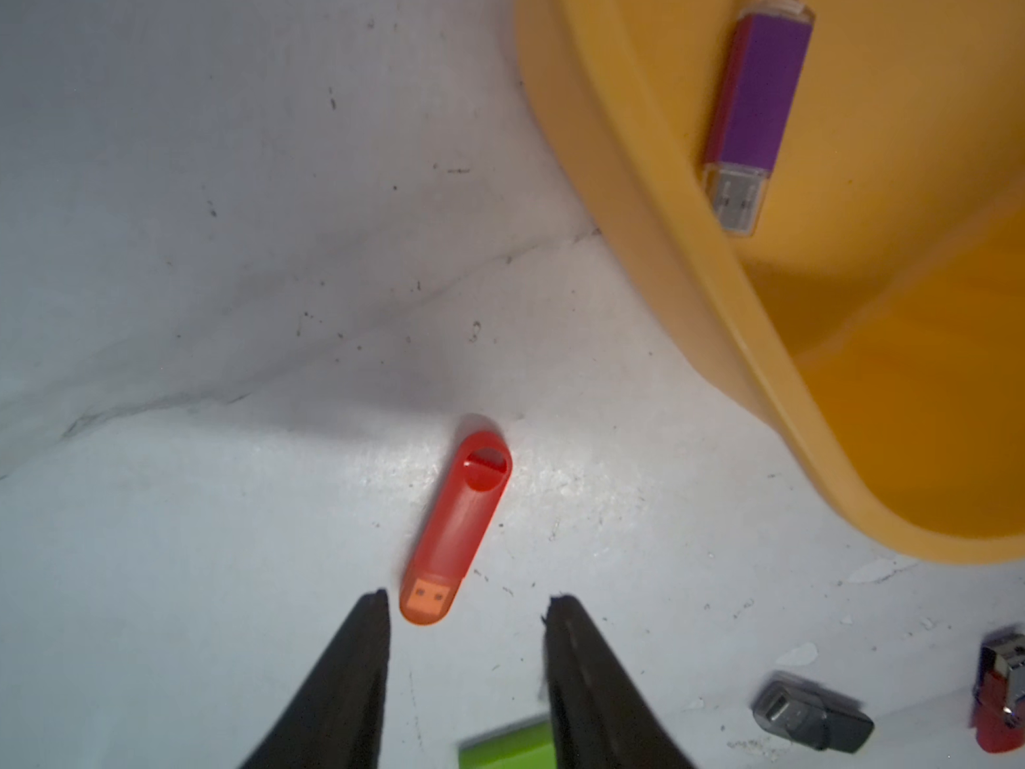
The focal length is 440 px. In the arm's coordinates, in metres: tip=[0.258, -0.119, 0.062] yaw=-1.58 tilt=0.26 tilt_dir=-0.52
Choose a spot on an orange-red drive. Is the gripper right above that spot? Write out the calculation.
Orange-red drive: pixel (457, 520)
Spot straight below the gripper: (459, 516)
Error right in the image ≈ -0.001 m
Error up in the image ≈ -0.002 m
Image right, in the arm's axes = (cos(yaw), sin(yaw)) = (cos(-1.58), sin(-1.58)) = (-0.009, -1.000)
Image up, in the arm's axes = (-sin(yaw), cos(yaw)) = (1.000, -0.009)
Move = error right · image right + error up · image up = -0.001 · (-0.009, -1.000) + (-0.002) · (1.000, -0.009) = (-0.002, 0.001) m
New position = tip + move = (0.258, -0.119) + (-0.002, 0.001) = (0.256, -0.118) m
Length of the move = √((-0.002)² + 0.001²) = 0.002 m
Lined up (within 0.02 m)? 0.002 < 0.02, so yes
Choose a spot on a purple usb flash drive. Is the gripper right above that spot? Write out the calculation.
Purple usb flash drive: pixel (755, 98)
Spot straight below the gripper: (459, 516)
Error right in the image ≈ 0.071 m
Error up in the image ≈ 0.106 m
Image right, in the arm's axes = (cos(yaw), sin(yaw)) = (cos(-1.58), sin(-1.58)) = (-0.009, -1.000)
Image up, in the arm's axes = (-sin(yaw), cos(yaw)) = (1.000, -0.009)
Move = error right · image right + error up · image up = 0.071 · (-0.009, -1.000) + 0.106 · (1.000, -0.009) = (0.105, -0.072) m
New position = tip + move = (0.258, -0.119) + (0.105, -0.072) = (0.363, -0.191) m
Length of the move = √(0.105² + (-0.072)²) = 0.127 m
Lined up (within 0.02 m)? 0.127 ≥ 0.02, so no
